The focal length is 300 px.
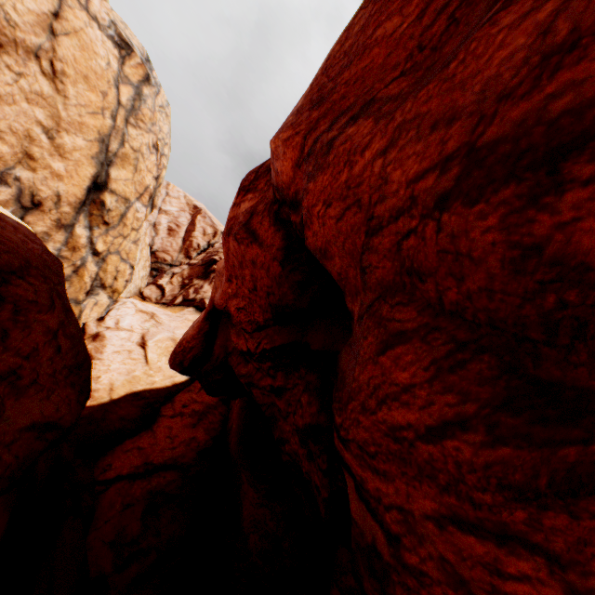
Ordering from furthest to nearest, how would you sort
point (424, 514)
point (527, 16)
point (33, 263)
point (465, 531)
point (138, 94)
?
point (138, 94) > point (33, 263) > point (424, 514) > point (465, 531) > point (527, 16)

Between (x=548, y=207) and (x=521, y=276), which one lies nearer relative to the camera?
(x=548, y=207)

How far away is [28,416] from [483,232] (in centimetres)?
499

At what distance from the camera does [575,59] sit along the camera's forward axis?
133cm

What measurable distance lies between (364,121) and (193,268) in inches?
1027

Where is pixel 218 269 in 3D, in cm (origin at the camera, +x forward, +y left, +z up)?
(968, 259, 92)

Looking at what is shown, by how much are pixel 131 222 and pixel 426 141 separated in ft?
71.0

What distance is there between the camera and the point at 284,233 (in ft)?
15.5

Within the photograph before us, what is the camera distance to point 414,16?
9.17 ft

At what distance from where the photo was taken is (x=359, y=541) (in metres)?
2.76

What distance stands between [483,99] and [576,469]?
2.05 m

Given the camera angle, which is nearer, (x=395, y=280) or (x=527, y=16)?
(x=527, y=16)

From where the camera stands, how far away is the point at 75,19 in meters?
13.2

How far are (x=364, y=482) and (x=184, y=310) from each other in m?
21.5

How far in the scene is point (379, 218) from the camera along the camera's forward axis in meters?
2.53

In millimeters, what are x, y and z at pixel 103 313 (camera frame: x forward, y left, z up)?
(19094, 12441, -1044)

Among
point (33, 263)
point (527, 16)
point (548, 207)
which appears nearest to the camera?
point (548, 207)

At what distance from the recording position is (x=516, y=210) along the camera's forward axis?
1.41 meters

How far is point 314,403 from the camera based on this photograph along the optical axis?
5.28 m

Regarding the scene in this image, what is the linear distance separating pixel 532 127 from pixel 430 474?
2.13 m

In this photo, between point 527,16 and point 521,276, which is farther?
point 527,16

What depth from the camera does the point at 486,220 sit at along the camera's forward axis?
4.99 ft

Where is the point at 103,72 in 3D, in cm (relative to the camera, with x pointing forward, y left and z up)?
(1519, 990, 1146)
